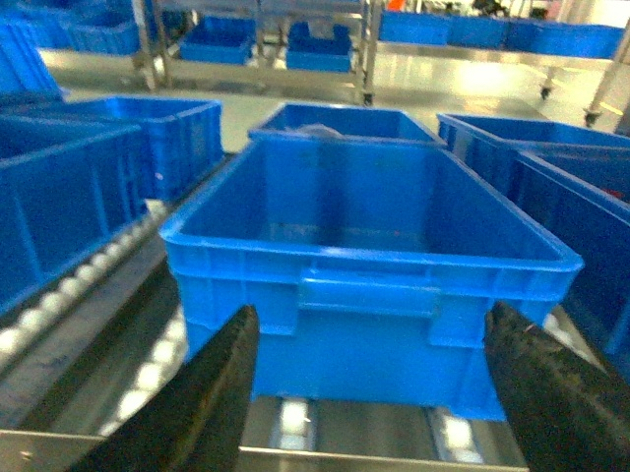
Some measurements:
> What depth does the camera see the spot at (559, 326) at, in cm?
About 52.1 cm.
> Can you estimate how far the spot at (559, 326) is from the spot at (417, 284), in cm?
~35.3 cm
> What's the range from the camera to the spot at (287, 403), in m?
0.371 m or so.
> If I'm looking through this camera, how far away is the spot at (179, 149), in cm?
Somewhere near 82.2 cm.
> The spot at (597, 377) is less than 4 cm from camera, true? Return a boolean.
false
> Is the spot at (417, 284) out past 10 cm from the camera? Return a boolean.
true
